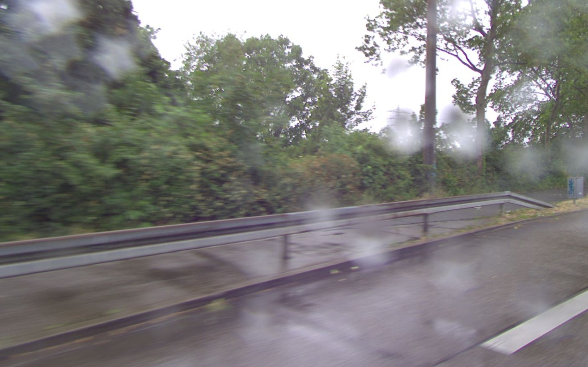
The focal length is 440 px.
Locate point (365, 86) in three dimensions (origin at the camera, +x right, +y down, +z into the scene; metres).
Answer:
(4.02, -5.18, 24.21)

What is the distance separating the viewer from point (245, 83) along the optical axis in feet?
32.8

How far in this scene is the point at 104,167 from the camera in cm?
764

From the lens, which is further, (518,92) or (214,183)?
(518,92)

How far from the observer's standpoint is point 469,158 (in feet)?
67.8

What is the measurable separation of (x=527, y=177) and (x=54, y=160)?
22940 mm

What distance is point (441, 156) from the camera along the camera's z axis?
1734 cm

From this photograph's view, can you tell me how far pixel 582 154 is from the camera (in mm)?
34441

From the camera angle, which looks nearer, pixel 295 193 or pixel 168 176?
pixel 168 176

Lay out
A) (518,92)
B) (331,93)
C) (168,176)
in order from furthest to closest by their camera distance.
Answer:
(518,92) > (331,93) > (168,176)

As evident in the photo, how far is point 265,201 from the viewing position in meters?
10.7

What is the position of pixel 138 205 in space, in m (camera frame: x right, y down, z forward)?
(-2.82, 0.38, 8.28)

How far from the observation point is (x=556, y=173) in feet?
92.6

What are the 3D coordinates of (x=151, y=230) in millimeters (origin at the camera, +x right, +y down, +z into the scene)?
(-2678, 846, 8572)

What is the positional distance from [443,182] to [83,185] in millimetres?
13501

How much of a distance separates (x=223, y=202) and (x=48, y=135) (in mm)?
3643

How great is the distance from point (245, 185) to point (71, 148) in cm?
378

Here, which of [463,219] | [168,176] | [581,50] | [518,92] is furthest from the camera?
[518,92]

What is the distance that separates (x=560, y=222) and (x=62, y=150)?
37.9 ft

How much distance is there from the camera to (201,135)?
9888 millimetres

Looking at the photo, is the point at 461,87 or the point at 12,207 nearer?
the point at 12,207

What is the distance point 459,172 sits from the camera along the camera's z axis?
18373 mm

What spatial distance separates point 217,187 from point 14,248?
3.85m
